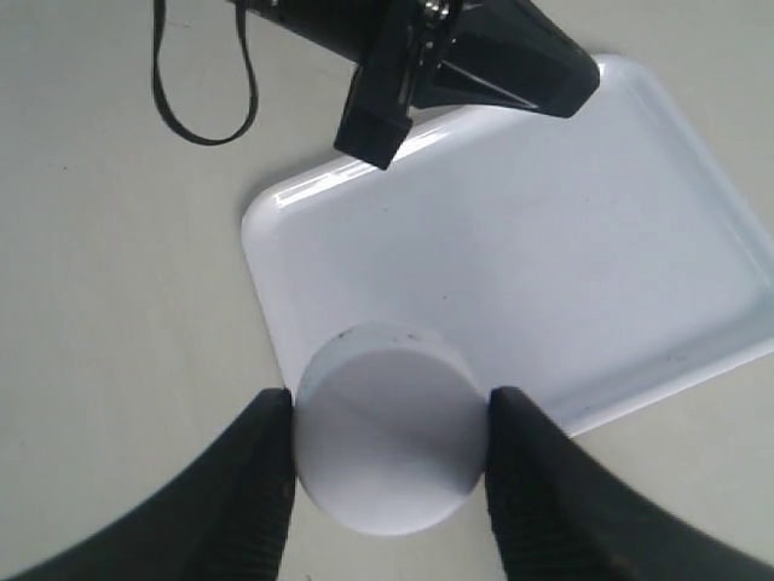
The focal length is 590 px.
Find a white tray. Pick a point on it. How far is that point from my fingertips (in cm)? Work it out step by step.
Where the fingertips would meet: pixel (393, 434), depth ≈ 12.0 cm
White tray: pixel (584, 253), depth ≈ 33.7 cm
Ahead = object depth − fingertip depth = 33.7 − 12.0 = 21.7 cm
Right of the fingertips ≈ 11.1 cm
Down from the fingertips ≈ -4.1 cm
Straight-line distance = √(ahead² + right² + down²) = √(21.7² + 11.1² + (-4.1)²) = 24.7 cm
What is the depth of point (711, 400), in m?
0.302
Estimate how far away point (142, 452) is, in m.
0.327
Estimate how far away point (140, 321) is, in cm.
35.8
